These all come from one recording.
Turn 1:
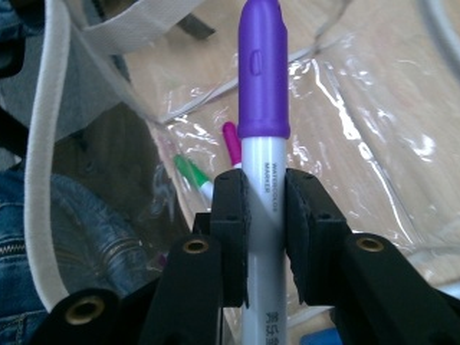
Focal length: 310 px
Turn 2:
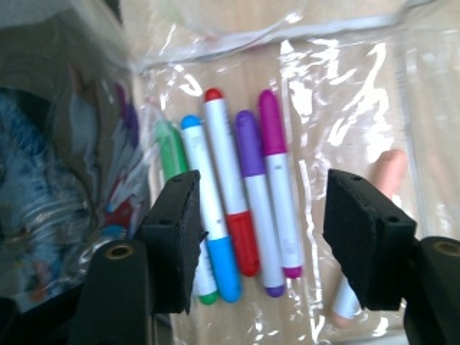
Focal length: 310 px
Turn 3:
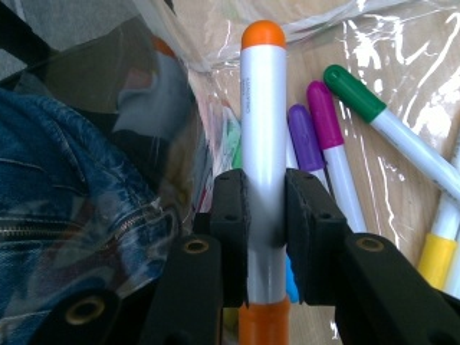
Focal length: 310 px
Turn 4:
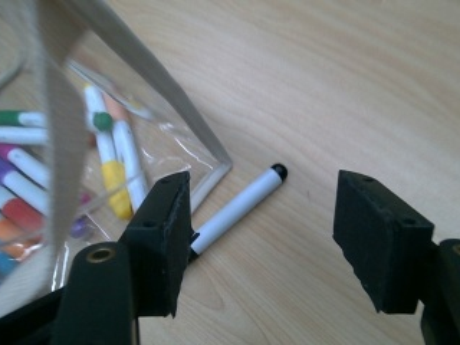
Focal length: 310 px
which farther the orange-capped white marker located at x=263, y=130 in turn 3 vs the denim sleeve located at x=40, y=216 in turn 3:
denim sleeve
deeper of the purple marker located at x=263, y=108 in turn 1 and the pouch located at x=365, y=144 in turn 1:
pouch
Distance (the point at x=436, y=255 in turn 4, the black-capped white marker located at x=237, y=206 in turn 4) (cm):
16.3
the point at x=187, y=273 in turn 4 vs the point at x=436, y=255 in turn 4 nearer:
point at x=436, y=255 in turn 4
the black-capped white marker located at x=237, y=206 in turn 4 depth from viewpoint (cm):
22.6
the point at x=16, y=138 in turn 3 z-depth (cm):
25.0
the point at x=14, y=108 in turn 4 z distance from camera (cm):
30.3
